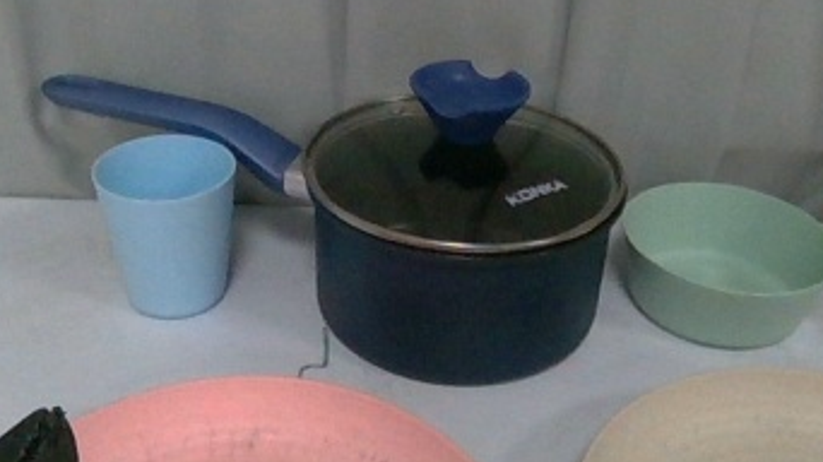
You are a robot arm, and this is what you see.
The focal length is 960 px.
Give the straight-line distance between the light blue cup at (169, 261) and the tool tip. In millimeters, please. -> about 433 mm
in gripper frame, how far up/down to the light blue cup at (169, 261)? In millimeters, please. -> down 212 mm
